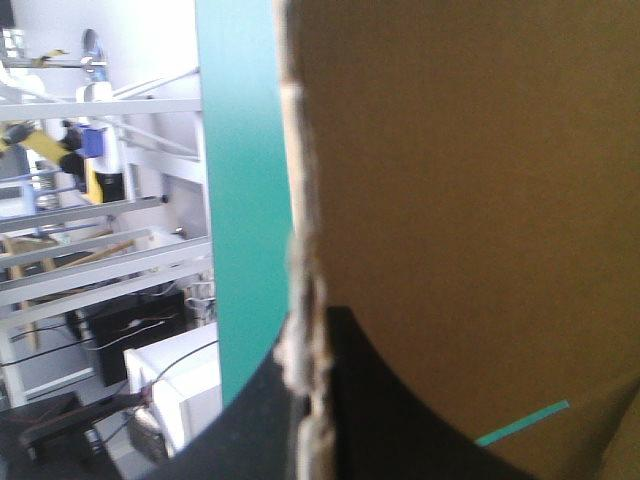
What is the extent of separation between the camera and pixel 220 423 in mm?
73

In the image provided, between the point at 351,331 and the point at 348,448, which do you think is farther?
the point at 351,331

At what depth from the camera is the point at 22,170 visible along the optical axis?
3788 millimetres

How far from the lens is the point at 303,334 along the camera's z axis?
3.98 inches

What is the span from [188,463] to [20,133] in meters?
3.326

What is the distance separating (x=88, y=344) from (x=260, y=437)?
254.8cm

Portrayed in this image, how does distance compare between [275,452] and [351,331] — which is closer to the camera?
[275,452]

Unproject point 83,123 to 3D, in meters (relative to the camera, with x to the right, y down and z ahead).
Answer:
(-1.043, -0.412, 2.235)

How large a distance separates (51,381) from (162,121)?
138.3 cm

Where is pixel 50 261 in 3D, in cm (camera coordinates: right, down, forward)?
(-159.5, 27.8, 299.7)

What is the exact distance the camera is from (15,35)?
4048 millimetres

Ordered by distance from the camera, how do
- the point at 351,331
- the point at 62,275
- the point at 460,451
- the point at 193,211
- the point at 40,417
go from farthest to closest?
the point at 193,211 → the point at 62,275 → the point at 40,417 → the point at 351,331 → the point at 460,451

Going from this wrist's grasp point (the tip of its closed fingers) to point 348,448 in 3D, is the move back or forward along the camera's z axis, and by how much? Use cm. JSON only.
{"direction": "back", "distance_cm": 5.4}

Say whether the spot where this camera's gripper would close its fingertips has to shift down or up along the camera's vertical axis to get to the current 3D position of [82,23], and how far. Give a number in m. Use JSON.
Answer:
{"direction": "up", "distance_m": 1.214}

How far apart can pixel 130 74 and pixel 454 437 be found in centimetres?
292.3

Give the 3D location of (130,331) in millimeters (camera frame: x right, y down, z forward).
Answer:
(-886, 555, 2375)

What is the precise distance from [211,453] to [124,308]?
2469mm

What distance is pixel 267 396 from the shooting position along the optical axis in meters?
0.080

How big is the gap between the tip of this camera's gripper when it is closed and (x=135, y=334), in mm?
2491

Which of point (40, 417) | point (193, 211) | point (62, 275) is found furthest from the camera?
point (193, 211)

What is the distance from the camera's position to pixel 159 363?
1.411 metres

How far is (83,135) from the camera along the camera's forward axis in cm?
210.1

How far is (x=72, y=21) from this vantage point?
3.209 meters

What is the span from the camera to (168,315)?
2476 millimetres

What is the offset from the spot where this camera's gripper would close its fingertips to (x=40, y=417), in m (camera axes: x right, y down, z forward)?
(-0.691, 0.475, 1.130)

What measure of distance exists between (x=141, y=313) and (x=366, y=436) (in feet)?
8.223

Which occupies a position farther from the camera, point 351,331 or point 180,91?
point 180,91
